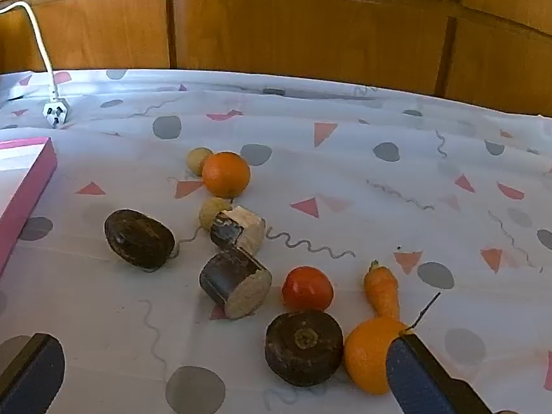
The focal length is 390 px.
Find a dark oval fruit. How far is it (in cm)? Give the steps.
Location: (137, 240)
Endpoints: (106, 217), (169, 259)
Span in pixels = sqrt((169 - 106)^2 + (259 - 217)^2) = 76 px
Real span ≈ 5.0 cm
Distance = focal length * real span / span in pixels = 390 * 5.0 / 76 = 25.7 cm
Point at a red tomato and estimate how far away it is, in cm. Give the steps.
Location: (308, 288)
Endpoints: (281, 289), (333, 288)
Span in pixels = sqrt((333 - 281)^2 + (289 - 288)^2) = 52 px
Real span ≈ 3.1 cm
Distance = focal length * real span / span in pixels = 390 * 3.1 / 52 = 23.2 cm
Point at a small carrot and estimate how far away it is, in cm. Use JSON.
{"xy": [383, 289], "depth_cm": 22.7}
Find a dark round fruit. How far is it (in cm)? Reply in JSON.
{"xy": [303, 347], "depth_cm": 18.7}
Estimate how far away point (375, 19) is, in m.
0.45
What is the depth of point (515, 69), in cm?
43.9
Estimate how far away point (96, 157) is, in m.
0.37
